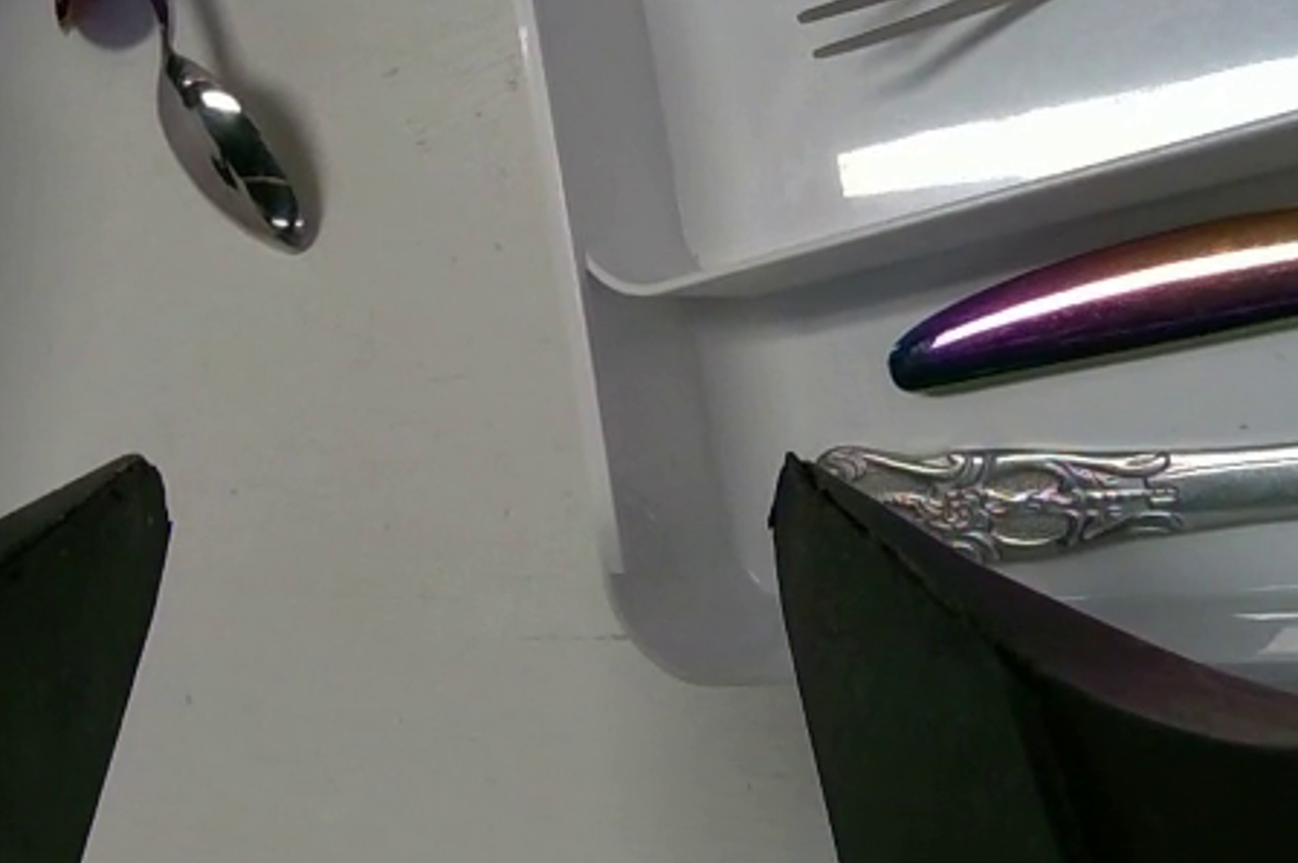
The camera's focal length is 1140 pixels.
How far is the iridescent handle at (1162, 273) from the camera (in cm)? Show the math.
Actual size ~ 1.7 cm
Opposite edges: (1155, 234), (1177, 342)
Size in the image = sqrt((1177 - 1155)**2 + (342 - 234)**2) = 110 px
Depth = focal length * actual size / size in the image = 1140 * 1.7 / 110 = 17.6 cm
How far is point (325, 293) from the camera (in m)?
0.306
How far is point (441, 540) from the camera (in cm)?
28.2
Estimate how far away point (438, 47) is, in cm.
27.8
